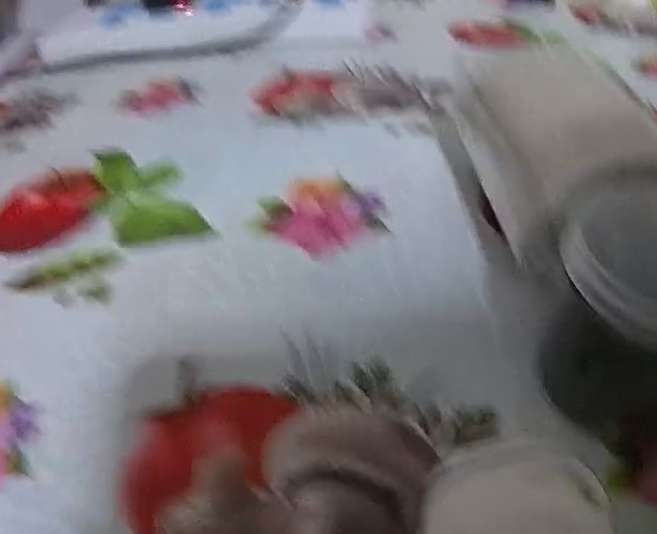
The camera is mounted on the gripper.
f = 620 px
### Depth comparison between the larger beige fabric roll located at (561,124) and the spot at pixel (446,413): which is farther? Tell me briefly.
The more distant is the larger beige fabric roll located at (561,124).

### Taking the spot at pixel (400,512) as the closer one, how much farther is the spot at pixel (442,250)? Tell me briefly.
By about 8.8 centimeters.

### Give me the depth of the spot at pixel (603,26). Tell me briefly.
Around 52.6 centimeters.

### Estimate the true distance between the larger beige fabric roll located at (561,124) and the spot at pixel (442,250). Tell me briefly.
Somewhere around 7.1 centimeters.

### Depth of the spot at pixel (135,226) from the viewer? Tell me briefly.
Roughly 27.7 centimeters from the viewpoint.

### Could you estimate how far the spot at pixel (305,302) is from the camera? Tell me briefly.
The depth is 23.3 centimeters.

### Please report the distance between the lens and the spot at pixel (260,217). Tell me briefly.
The depth is 27.6 centimeters.

